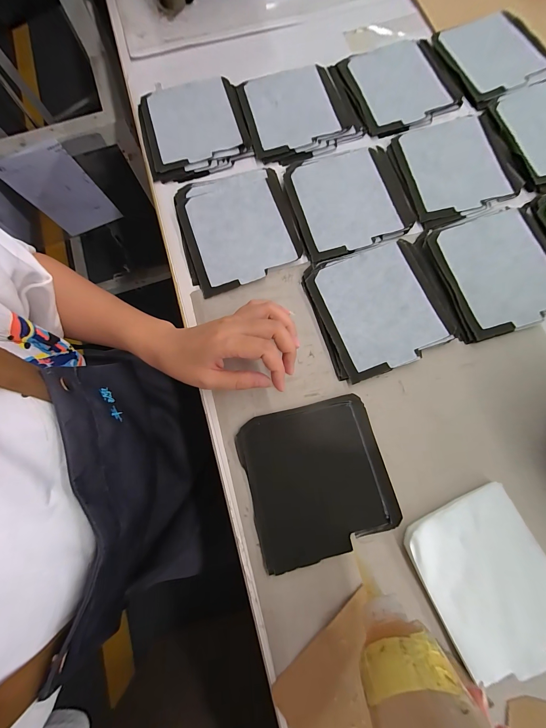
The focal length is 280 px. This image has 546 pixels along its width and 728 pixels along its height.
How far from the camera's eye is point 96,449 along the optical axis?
0.25m

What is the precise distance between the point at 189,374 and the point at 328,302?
171 millimetres

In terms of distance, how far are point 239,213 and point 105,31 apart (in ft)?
2.13

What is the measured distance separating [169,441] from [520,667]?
41.2 centimetres

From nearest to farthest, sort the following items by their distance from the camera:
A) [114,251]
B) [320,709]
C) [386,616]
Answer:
[386,616]
[320,709]
[114,251]

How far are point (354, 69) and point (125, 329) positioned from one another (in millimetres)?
480

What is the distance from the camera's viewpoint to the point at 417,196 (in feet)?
1.16

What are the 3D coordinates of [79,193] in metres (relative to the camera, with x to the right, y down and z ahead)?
(-0.434, -0.381, 0.637)

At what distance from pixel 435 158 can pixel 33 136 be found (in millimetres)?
693

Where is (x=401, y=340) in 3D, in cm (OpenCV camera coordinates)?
(13.9, -2.5, 30.8)

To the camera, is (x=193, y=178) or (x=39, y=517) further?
(x=193, y=178)

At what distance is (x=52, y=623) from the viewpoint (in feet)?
0.63

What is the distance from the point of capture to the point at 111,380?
0.992 feet

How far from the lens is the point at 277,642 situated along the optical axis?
9.88 inches

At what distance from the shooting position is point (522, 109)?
0.38m

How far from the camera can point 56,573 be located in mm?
201

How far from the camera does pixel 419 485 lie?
0.28m

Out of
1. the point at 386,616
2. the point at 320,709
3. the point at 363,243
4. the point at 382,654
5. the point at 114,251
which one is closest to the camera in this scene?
the point at 382,654

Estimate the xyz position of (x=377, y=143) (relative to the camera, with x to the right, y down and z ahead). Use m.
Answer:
(0.138, -0.291, 0.375)

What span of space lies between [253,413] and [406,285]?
22.5 centimetres

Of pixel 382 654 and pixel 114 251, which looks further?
pixel 114 251

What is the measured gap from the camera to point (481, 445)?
28.8cm

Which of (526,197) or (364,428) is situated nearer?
(364,428)
